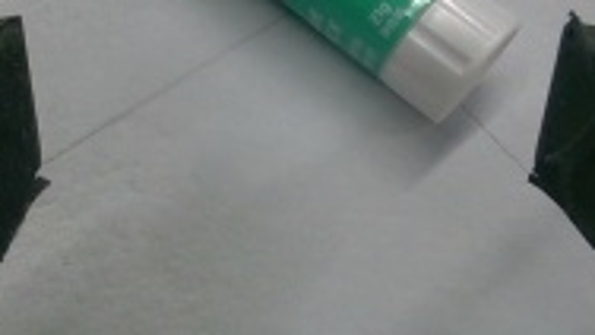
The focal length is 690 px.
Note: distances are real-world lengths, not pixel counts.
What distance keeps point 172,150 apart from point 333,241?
0.036 m

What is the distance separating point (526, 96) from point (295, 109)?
4.9 centimetres

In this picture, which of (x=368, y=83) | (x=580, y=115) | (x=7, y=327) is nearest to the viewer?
(x=580, y=115)

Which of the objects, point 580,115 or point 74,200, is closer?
point 580,115

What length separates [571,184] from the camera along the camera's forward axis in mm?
101

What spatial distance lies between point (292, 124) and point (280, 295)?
0.035m

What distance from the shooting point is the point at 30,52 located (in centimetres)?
14.1

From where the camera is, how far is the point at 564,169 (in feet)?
0.336

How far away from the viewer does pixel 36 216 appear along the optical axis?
128 mm

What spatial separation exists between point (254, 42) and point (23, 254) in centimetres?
6.4

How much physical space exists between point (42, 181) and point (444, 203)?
0.078 m

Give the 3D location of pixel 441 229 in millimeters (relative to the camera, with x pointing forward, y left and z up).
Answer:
(136, -27, -12)

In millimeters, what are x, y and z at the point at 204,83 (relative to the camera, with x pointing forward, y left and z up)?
(142, 20, 18)

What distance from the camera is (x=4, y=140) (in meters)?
0.084

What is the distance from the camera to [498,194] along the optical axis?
0.140m

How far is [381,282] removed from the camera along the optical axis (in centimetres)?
13.1

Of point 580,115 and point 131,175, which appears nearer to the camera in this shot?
point 580,115

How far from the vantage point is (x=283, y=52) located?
0.147 meters

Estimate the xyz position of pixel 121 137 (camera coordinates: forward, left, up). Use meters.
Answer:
(0.136, 0.036, 0.006)

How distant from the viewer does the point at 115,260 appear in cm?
12.7

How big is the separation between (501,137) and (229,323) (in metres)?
0.067

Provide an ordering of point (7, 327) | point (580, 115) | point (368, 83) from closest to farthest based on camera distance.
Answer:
point (580, 115) < point (7, 327) < point (368, 83)

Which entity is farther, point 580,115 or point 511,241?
point 511,241
